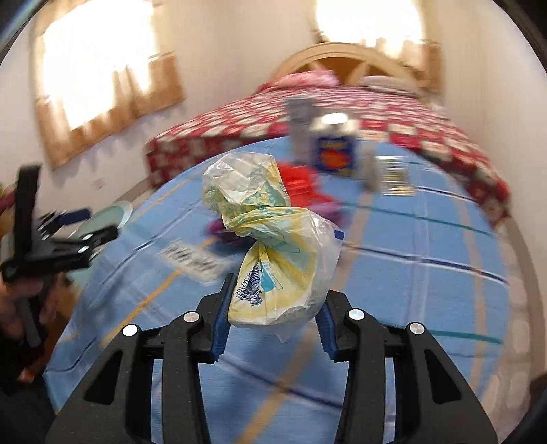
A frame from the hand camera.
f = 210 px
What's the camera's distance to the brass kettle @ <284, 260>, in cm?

no brass kettle visible

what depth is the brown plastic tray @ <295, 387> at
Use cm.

no brown plastic tray in this image

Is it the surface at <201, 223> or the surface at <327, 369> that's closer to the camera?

surface at <327, 369>

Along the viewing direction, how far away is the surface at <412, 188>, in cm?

27.1

